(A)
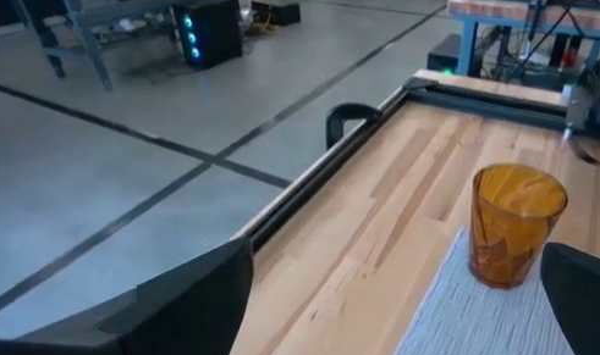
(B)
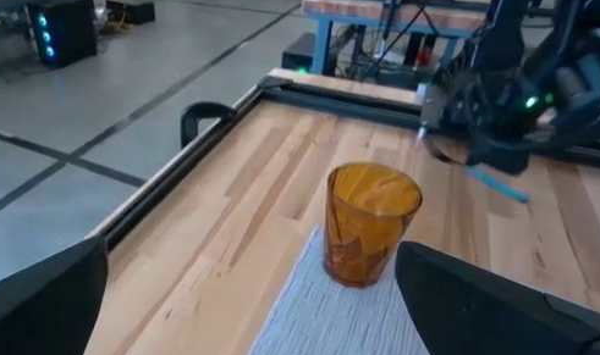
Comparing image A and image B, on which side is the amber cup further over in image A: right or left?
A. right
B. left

A.

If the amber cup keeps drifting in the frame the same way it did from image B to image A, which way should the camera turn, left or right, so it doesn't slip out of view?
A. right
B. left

A.

